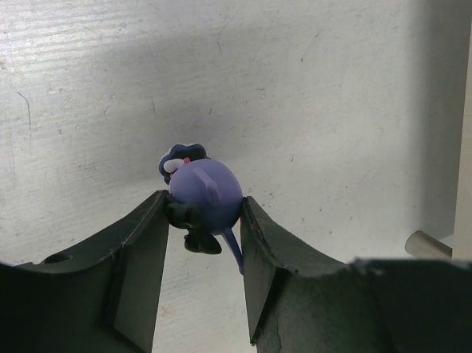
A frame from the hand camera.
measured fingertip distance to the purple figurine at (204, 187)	1.9 centimeters
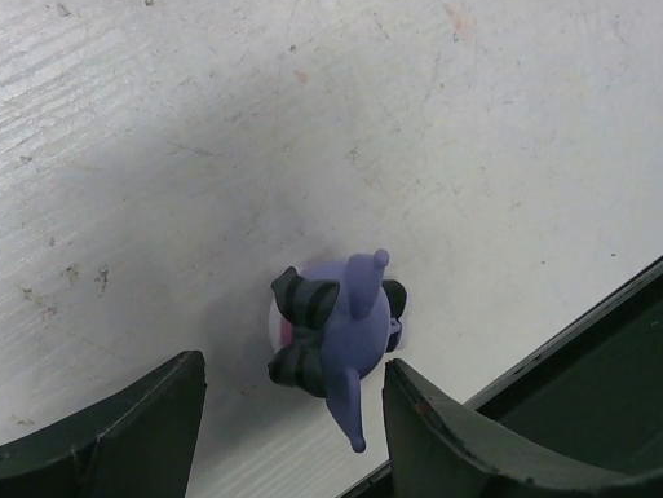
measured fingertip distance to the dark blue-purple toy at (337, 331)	2.7 centimeters
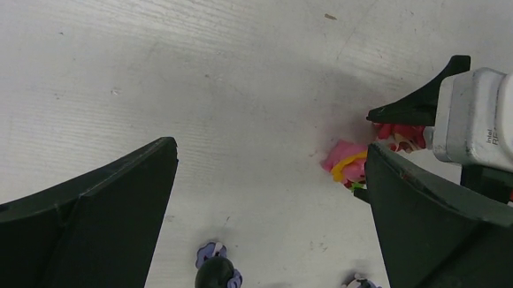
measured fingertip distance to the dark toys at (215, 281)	18.2 centimeters
